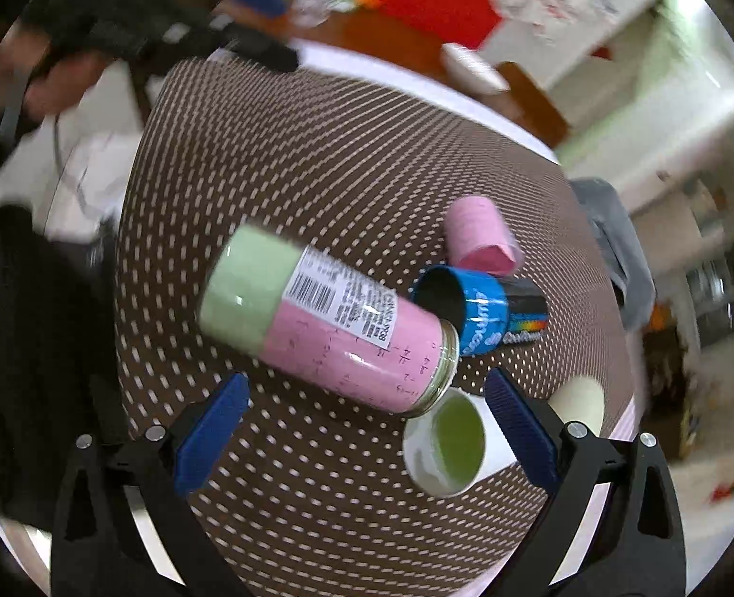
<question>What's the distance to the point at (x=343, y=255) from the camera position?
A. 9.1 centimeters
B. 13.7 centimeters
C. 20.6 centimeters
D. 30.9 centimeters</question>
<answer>C.</answer>
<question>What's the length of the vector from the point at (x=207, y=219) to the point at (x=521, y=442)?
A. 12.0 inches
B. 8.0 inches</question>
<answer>B.</answer>
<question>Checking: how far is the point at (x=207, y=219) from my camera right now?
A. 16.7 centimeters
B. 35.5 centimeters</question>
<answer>A.</answer>
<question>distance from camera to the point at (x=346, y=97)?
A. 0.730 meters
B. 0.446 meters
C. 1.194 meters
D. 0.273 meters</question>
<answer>D.</answer>
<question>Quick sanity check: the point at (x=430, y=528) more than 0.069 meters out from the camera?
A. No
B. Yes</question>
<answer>B.</answer>
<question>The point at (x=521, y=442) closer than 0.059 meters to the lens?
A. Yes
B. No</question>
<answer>B.</answer>
